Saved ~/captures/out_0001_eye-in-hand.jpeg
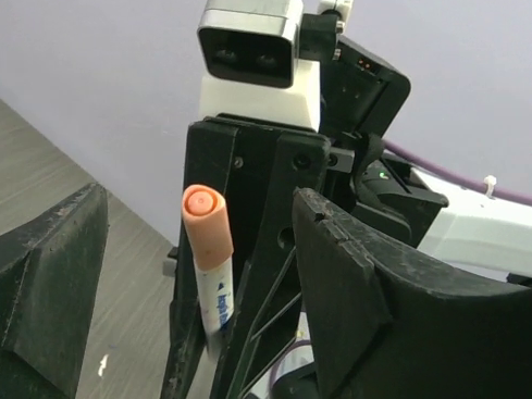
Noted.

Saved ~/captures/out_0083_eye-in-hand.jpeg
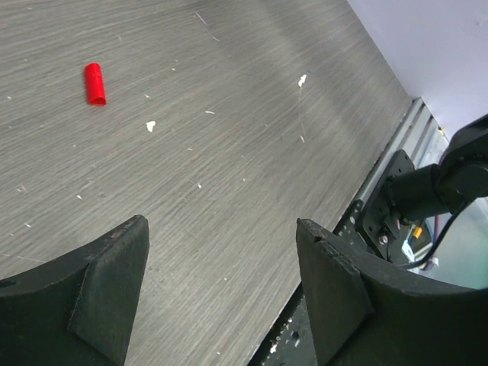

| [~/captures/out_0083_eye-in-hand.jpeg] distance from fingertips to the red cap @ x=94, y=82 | 16 cm |
